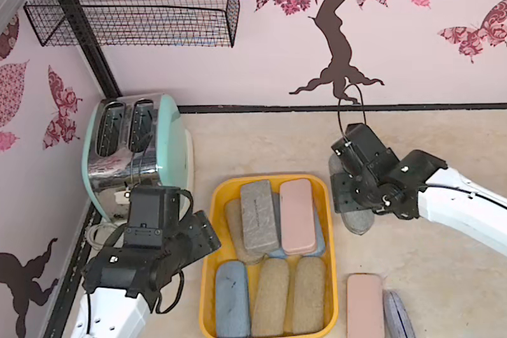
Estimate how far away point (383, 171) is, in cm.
66.1
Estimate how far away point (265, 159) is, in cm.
113.3
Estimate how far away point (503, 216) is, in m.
0.530
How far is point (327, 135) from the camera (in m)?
1.183
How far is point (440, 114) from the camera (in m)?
1.234
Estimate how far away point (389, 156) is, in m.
0.671
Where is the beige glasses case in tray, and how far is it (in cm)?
(307, 296), 86.8 cm
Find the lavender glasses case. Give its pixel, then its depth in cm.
(400, 327), 81.2 cm
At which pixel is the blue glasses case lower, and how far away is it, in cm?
(278, 253), 92.7 cm
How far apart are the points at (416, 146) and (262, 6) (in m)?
0.502
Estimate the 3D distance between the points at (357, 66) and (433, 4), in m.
0.244
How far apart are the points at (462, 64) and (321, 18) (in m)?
0.389
